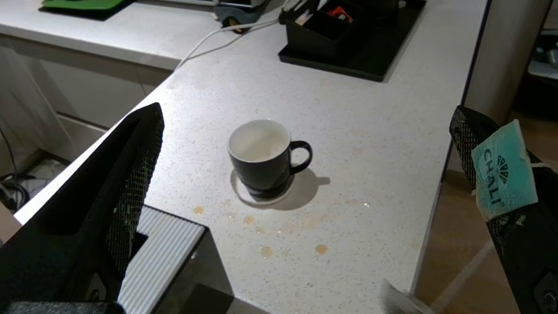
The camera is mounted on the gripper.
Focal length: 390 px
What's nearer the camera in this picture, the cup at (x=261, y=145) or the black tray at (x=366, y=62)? The cup.
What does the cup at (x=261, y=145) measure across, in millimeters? 105 millimeters.
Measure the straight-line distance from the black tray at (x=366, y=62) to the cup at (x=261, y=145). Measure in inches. 14.4 inches.
